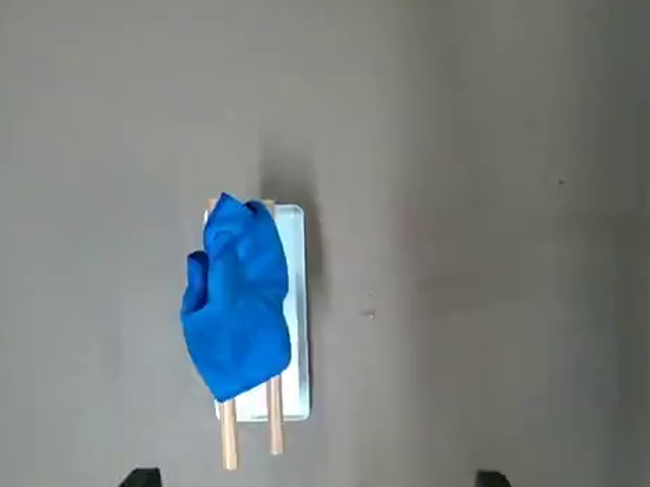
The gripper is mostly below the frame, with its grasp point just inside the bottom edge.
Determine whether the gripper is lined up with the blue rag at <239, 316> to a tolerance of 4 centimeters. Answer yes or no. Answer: no
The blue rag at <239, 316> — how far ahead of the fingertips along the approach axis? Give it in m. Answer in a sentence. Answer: Looking down the gripper's axis, the fingertips are behind the blue rag at <239, 316> by 0.273 meters.
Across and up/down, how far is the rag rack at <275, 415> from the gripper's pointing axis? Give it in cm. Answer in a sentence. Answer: The sideways and vertical offset from the gripper's axis to the rag rack at <275, 415> is 7.6 centimeters to the left and 11.5 centimeters down.
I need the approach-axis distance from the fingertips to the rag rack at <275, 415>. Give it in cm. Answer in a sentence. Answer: In the pointing direction, the distance still to close between the jaws and the rag rack at <275, 415> is 39.0 centimeters.
